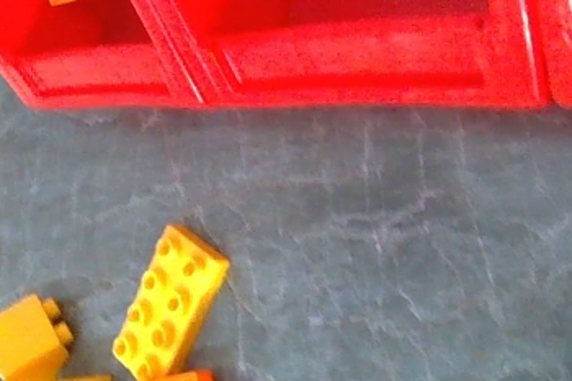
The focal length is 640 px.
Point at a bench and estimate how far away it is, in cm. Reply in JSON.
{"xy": [412, 221], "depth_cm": 21.8}
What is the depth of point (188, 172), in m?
0.281
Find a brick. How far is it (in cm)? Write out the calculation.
Position in the image: (175, 300)
Edge pixels: (134, 376), (202, 239)
Apparent size = sqrt((202 - 134)**2 + (376 - 239)**2) = 153 px
Real size ~ 6.3 cm
Depth = focal length * real size / apparent size = 640 * 6.3 / 153 = 26.4 cm
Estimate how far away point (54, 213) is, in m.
0.332
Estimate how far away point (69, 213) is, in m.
0.325
